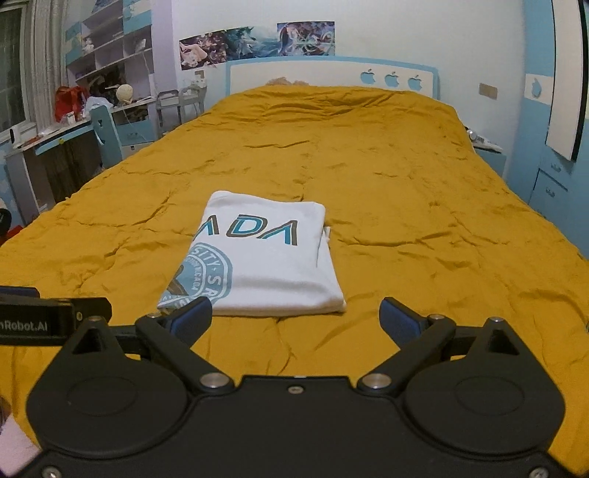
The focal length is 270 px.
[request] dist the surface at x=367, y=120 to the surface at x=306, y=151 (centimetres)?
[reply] In the real scene, the surface at x=367, y=120 and the surface at x=306, y=151 are separated by 61.1 cm, point to point.
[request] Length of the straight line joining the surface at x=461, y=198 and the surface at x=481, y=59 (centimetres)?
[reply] The real-world distance between the surface at x=461, y=198 and the surface at x=481, y=59 is approximately 159.3 cm.
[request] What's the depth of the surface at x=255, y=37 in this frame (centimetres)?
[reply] From the lens, the surface at x=255, y=37 is about 149.7 cm away.
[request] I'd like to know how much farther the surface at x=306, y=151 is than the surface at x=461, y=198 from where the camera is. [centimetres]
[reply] Relative to the surface at x=461, y=198, the surface at x=306, y=151 is further back by 30.9 cm.
